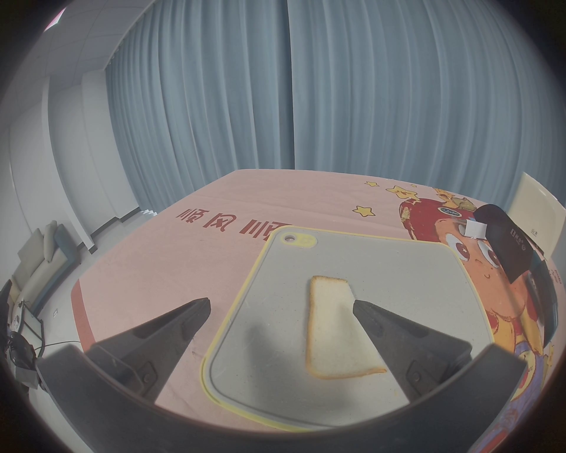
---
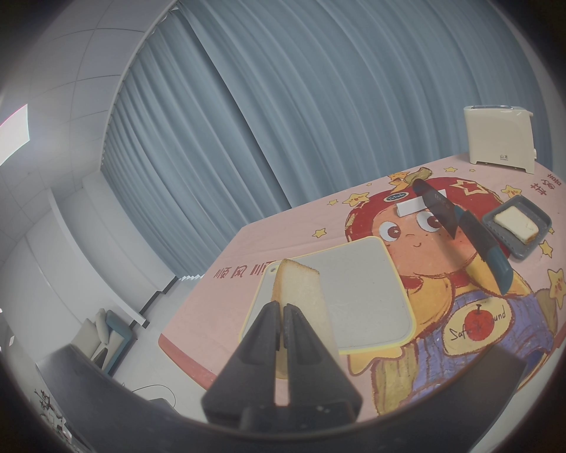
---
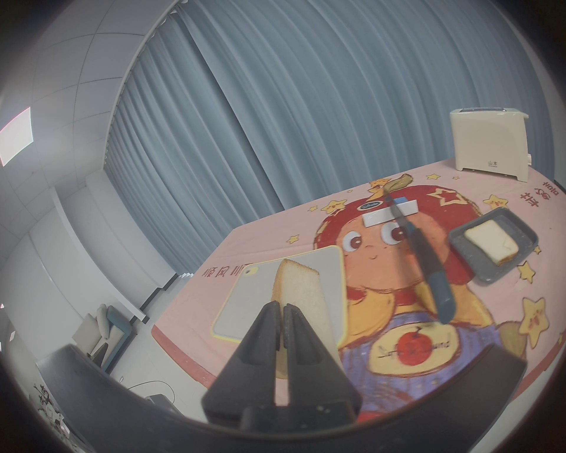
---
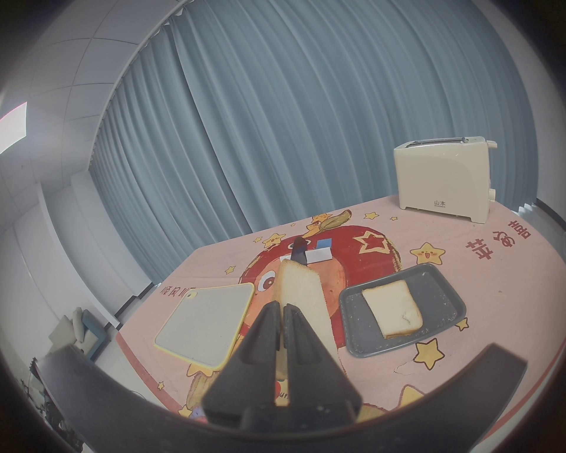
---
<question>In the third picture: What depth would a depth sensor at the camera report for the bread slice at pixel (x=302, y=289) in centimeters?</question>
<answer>10.1 cm</answer>
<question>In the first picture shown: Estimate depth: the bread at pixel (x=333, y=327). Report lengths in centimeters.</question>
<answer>9.7 cm</answer>
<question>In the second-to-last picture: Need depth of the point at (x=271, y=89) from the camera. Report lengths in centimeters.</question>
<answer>75.9 cm</answer>
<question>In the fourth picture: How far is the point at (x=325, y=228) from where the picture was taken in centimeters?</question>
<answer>42.9 cm</answer>
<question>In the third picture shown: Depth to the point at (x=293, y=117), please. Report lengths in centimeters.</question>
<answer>85.1 cm</answer>
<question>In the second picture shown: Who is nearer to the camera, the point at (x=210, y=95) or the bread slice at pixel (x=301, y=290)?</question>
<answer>the bread slice at pixel (x=301, y=290)</answer>
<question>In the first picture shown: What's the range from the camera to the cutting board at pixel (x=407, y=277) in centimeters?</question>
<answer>12.5 cm</answer>
